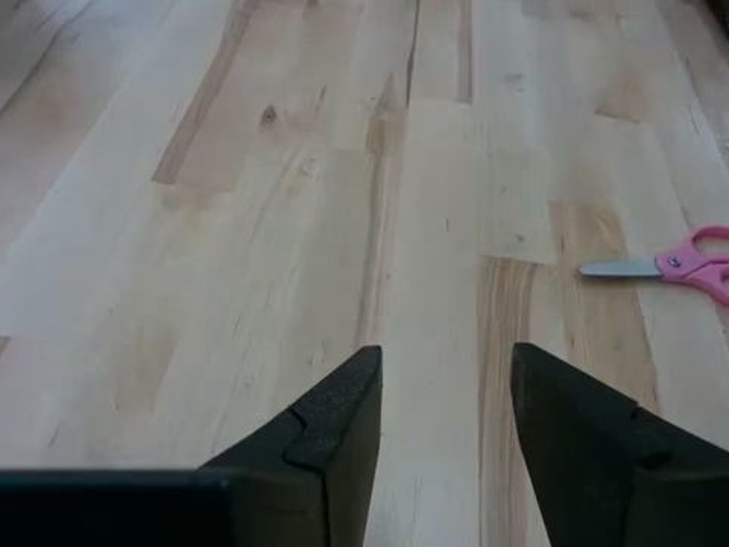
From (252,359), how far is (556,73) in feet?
0.995

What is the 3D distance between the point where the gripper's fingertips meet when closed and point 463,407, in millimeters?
106

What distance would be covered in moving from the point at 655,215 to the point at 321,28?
264 millimetres

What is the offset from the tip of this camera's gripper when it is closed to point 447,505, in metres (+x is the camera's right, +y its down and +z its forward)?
(0.012, 0.068, 0.074)

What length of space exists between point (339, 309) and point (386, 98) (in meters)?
0.163

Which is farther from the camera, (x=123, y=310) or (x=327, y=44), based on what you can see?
(x=327, y=44)

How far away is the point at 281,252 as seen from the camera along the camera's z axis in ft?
0.802

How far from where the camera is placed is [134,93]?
30.4cm

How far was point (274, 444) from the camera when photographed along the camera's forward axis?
65 mm

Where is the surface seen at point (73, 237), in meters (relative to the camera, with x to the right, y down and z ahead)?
(-0.136, -0.017, 0.241)

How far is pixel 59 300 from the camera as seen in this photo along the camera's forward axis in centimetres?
22.2

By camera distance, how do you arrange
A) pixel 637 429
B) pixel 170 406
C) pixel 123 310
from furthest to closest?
pixel 123 310 > pixel 170 406 > pixel 637 429

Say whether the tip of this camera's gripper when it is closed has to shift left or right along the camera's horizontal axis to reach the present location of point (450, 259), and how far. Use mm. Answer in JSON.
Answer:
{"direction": "right", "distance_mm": 25}

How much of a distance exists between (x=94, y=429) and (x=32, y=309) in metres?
0.064

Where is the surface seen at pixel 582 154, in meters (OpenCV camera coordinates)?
(0.140, -0.077, 0.306)

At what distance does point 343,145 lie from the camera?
293 millimetres

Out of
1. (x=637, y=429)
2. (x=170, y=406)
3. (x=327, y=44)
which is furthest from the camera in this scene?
(x=327, y=44)

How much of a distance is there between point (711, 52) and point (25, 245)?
515 millimetres

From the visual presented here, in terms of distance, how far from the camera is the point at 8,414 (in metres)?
0.193

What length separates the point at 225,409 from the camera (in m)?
0.199

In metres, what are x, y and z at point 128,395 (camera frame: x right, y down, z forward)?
(-0.092, 0.048, 0.199)

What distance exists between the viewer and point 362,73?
0.335 meters

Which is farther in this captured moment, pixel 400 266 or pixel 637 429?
pixel 400 266

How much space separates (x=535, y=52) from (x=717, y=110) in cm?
14.5

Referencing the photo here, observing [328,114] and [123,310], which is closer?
[123,310]

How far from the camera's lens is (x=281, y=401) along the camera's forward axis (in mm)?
202

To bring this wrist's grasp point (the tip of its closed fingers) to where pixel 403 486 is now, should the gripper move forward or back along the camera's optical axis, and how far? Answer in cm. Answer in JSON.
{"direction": "forward", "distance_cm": 7.8}
